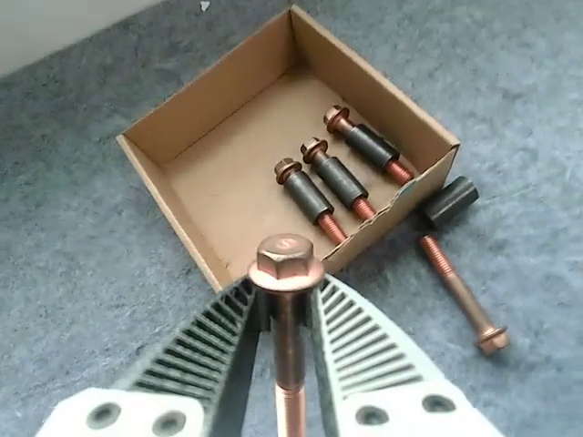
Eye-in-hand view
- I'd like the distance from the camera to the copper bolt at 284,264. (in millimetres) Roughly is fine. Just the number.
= 111
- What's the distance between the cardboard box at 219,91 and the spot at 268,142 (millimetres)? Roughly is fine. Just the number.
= 50
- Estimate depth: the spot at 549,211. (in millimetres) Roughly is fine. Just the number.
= 252
